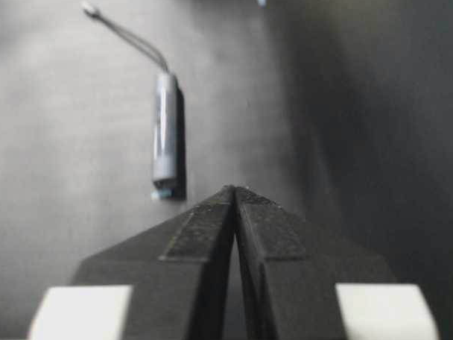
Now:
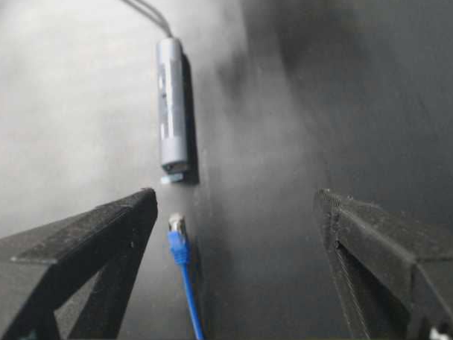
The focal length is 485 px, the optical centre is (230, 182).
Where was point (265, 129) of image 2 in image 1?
[249, 154]
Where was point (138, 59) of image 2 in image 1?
[136, 90]
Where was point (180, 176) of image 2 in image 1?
[169, 192]
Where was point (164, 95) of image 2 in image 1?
[158, 121]
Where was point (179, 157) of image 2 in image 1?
[170, 175]
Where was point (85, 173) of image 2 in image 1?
[81, 186]
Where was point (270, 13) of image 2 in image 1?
[257, 56]
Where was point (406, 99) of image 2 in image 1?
[375, 134]
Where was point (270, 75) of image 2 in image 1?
[255, 109]
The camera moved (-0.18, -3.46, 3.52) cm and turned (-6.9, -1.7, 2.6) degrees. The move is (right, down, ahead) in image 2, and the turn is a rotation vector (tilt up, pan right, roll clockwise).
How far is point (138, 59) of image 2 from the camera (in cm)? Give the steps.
In image 1: (136, 90)
Lens distortion: small
Corrected for the turn = (136, 90) rotated by (6.9, 1.7, -2.6) degrees = (143, 33)
Parallax in y = 33 - 59 = -26 px
Pixels from centre = 33 - 182 = -149 px
Depth = (focal length × move down - pixels from centre × move ahead) / parallax = (485 × (-3.46) - (-149) × 3.52) / (-26) = (-1678.1 - (-524.48)) / (-26) = -1153.62 / (-26) = 44.4 cm
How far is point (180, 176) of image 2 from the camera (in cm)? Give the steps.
In image 1: (169, 192)
Lens distortion: small
Corrected for the turn = (169, 192) rotated by (6.9, 1.7, -2.6) degrees = (183, 136)
Parallax in y = 136 - 176 = -40 px
Pixels from centre = 136 - 182 = -46 px
Depth = (focal length × move down - pixels from centre × move ahead) / parallax = (485 × (-3.46) - (-46) × 3.52) / (-40) = (-1678.1 - (-161.92)) / (-40) = -1516.18 / (-40) = 37.9 cm
